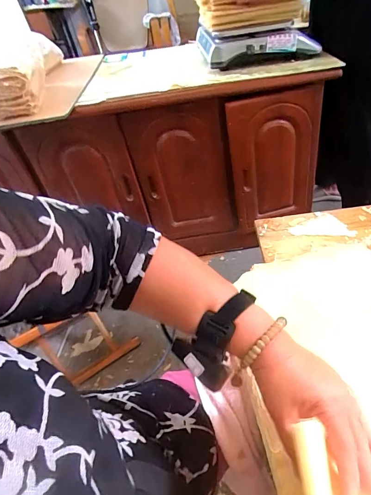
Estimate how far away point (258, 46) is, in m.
1.018
